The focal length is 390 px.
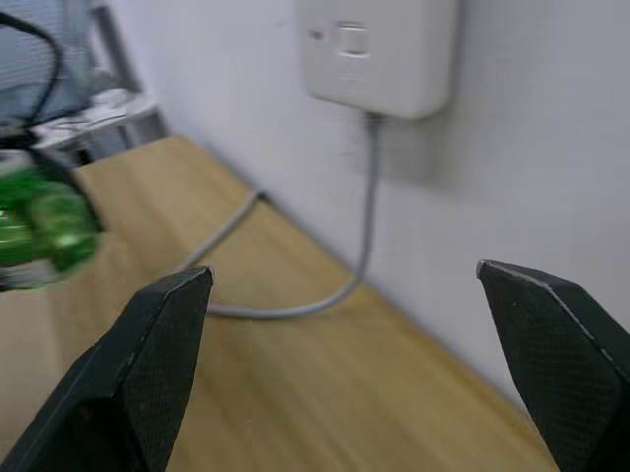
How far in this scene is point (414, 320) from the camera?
0.34 meters

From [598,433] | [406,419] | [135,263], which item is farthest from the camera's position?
[135,263]

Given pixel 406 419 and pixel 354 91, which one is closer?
pixel 354 91

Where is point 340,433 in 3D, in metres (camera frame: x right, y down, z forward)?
(0.018, 0.138, 0.268)

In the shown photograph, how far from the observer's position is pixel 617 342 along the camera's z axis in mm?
62

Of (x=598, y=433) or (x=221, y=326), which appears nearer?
(x=598, y=433)

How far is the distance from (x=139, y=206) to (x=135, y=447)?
0.53m

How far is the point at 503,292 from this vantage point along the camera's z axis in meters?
0.09

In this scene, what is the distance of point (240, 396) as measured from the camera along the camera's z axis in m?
0.30

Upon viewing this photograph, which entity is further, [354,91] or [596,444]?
[354,91]

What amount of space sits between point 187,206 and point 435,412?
39.9 centimetres

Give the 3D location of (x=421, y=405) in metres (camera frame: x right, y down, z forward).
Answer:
(0.077, 0.122, 0.275)

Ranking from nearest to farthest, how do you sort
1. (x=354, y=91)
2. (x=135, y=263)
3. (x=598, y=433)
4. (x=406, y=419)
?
(x=598, y=433)
(x=354, y=91)
(x=406, y=419)
(x=135, y=263)

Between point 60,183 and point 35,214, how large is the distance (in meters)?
0.03

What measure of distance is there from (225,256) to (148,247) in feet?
0.35

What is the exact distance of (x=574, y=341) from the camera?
0.07 metres

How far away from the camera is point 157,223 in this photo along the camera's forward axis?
502 millimetres

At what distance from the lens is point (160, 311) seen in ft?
0.24

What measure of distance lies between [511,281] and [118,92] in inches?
42.66

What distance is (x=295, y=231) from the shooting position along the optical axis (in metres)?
0.45

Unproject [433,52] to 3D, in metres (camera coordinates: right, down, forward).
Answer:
(0.050, -0.078, 0.161)

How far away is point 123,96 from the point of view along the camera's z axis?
940 millimetres
